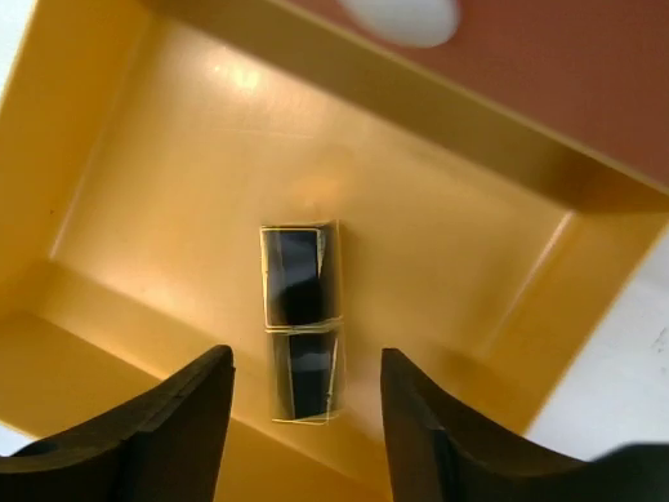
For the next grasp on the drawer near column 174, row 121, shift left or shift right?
left
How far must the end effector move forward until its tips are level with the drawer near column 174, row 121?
9.0 cm
